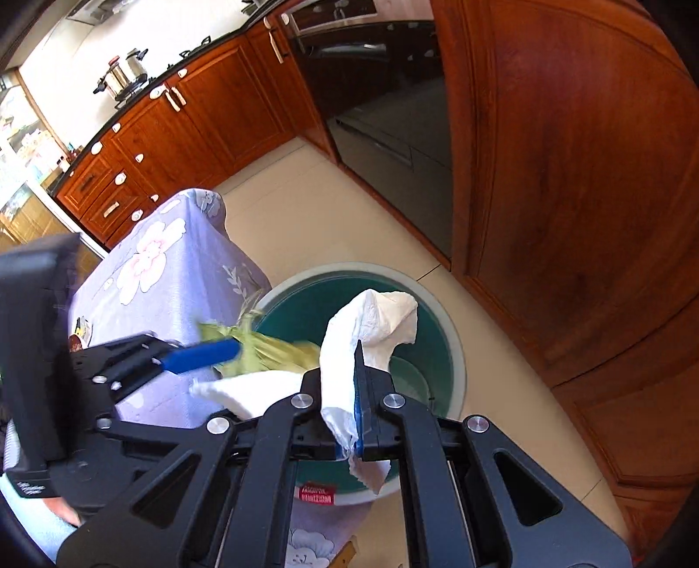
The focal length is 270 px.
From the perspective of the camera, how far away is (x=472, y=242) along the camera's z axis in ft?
1.477

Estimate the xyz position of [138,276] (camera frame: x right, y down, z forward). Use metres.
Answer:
(-0.314, -0.007, 0.316)

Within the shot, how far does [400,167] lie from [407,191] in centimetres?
6.6

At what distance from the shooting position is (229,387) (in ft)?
0.344

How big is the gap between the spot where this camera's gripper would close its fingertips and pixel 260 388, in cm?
4.6

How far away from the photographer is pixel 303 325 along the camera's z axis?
1.087ft

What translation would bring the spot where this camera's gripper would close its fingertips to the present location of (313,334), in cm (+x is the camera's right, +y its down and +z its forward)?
(-4.6, 3.5, 22.5)

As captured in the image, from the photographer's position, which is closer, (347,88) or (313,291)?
(313,291)

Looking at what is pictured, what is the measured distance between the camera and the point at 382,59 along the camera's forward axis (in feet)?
1.031

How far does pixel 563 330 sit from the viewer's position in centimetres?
30.7

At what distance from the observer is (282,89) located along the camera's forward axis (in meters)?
0.903

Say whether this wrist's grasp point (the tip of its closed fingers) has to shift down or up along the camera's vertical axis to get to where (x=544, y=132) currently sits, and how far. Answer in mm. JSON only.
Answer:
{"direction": "up", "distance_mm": 182}

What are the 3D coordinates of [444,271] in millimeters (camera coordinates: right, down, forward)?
(266, -28, 693)

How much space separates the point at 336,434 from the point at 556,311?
395 mm

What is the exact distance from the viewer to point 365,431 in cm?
6.8

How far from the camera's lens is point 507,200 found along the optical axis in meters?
0.299

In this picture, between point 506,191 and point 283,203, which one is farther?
point 283,203

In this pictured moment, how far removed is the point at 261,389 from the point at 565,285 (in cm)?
36.5

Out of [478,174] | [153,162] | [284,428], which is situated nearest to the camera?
[284,428]

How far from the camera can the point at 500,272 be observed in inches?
16.45

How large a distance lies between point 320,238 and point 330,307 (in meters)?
0.622

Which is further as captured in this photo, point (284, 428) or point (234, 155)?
point (234, 155)

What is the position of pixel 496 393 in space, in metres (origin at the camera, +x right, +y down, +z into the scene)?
(0.341, 0.253, 0.502)

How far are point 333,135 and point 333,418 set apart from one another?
0.909 meters

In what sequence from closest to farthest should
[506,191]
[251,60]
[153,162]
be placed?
[506,191] → [251,60] → [153,162]

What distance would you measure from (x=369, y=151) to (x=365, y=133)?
0.067m

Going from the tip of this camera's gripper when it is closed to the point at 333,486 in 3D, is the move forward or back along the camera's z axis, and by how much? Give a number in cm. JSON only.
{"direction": "forward", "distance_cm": 5.0}
